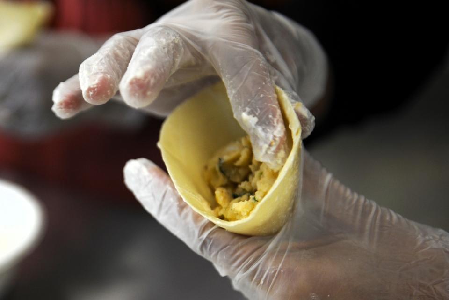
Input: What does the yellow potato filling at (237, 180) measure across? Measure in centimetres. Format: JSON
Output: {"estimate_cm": 3.8}
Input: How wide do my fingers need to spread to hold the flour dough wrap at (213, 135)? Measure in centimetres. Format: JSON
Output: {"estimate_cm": 7.3}
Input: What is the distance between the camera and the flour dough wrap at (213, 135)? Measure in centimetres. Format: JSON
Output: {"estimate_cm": 31.4}
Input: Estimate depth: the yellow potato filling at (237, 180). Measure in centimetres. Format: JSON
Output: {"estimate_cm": 29.9}
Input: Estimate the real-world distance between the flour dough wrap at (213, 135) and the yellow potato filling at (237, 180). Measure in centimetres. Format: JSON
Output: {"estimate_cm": 2.8}
